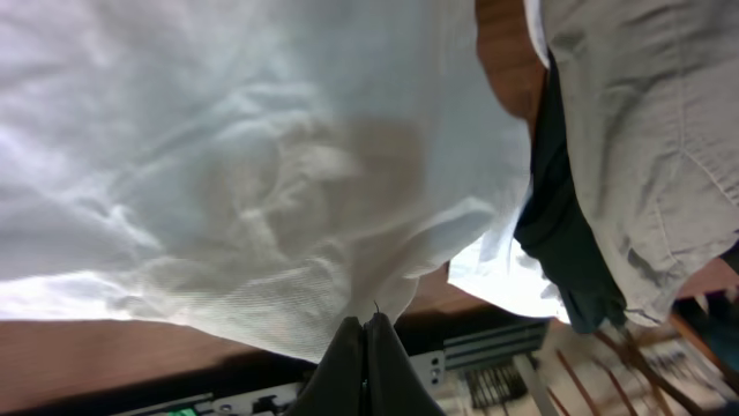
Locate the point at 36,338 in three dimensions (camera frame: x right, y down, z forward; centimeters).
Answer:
(-23.2, 9.3, 26.2)

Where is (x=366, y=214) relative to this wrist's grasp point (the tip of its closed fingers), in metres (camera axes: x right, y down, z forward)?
(0.001, -0.030, 0.138)

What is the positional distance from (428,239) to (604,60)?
0.135m

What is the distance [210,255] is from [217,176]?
0.058 metres

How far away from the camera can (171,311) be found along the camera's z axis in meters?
0.253

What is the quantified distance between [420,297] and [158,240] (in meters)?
0.198

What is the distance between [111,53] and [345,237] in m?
0.152

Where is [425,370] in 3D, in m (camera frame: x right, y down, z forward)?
(0.052, 0.142, 0.324)

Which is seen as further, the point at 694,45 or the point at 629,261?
the point at 629,261

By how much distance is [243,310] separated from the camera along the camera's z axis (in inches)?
9.68

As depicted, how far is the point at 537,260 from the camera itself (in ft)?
0.855

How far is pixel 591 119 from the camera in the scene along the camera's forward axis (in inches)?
8.09

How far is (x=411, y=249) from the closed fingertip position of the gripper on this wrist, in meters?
0.146

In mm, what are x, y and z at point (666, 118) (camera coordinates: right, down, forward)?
(155, -45, 191)

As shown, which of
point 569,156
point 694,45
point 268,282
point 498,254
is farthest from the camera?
point 498,254

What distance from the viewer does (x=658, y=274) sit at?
11.32 inches

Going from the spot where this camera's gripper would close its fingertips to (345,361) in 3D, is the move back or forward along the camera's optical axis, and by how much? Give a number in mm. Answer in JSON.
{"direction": "back", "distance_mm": 26}

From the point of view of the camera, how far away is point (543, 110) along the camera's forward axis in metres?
0.220

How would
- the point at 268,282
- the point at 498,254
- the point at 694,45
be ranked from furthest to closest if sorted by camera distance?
the point at 498,254 → the point at 268,282 → the point at 694,45

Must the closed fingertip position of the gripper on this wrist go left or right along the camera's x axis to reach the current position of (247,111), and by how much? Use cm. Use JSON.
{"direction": "left", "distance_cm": 6.2}

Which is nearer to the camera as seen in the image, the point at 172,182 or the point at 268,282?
the point at 172,182

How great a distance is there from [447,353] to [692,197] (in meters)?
0.203

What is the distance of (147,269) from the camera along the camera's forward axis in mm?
238

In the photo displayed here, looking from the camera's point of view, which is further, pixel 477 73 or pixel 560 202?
pixel 560 202

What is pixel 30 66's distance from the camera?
16.4 cm

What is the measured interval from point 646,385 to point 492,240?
85.66 inches

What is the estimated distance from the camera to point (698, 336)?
1243mm
